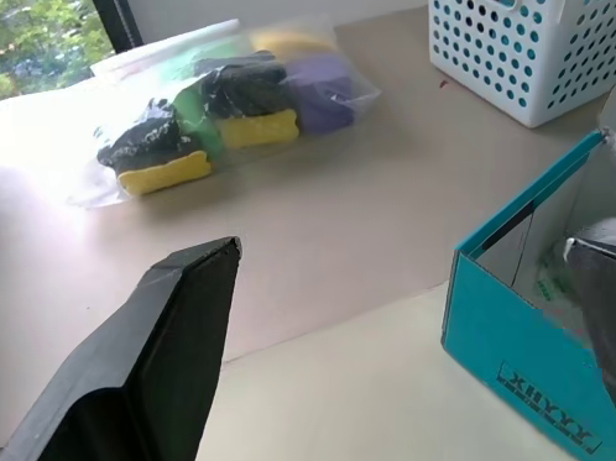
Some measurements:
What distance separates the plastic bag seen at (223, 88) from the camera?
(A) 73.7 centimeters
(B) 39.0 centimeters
(B) 39.0 centimeters
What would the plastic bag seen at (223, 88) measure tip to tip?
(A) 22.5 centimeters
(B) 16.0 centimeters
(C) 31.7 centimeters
(A) 22.5 centimeters
